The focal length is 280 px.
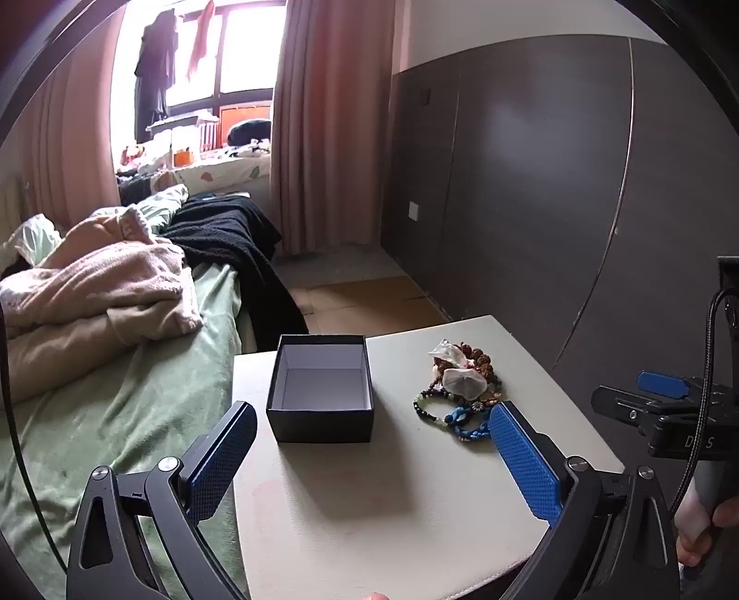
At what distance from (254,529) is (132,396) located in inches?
10.28

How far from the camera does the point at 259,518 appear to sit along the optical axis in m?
0.203

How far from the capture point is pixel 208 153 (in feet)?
5.350

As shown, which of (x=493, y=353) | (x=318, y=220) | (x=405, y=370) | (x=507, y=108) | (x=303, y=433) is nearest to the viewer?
(x=303, y=433)

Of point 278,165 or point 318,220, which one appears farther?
point 318,220

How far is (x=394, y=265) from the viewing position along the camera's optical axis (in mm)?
1674

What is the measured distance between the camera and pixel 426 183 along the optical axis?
1226mm

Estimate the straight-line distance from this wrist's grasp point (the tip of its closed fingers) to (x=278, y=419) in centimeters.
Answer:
16.1

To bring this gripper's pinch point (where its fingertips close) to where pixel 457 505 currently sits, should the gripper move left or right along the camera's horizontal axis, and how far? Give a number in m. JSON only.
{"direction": "right", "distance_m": 0.084}

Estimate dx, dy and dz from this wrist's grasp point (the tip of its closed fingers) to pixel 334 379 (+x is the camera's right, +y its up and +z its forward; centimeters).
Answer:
(-4.8, -4.0, 22.6)

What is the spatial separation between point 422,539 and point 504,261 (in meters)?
0.874

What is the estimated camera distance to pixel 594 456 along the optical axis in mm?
252

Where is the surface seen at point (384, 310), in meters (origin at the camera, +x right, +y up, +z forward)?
(0.055, 0.047, 1.289)

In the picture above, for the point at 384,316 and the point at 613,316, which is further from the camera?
the point at 384,316

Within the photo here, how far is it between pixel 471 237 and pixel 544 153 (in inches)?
18.01

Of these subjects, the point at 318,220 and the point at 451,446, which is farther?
the point at 318,220

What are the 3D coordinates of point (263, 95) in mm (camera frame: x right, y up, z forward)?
(-919, 1903, 1701)

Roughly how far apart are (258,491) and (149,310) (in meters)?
0.340

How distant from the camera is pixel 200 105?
1.543 metres

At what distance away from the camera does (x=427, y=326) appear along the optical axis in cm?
120.8

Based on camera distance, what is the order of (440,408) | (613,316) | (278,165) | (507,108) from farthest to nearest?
(278,165) → (507,108) → (613,316) → (440,408)

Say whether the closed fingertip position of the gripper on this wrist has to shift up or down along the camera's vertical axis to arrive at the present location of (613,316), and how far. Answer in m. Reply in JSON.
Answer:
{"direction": "up", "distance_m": 0.044}

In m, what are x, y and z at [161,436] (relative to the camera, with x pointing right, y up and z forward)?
(-0.250, -0.137, 0.248)

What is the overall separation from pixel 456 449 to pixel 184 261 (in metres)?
0.675

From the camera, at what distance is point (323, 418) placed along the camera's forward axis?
0.255 metres

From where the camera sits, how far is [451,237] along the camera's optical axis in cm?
113.3

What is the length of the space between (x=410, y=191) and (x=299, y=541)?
4.919ft
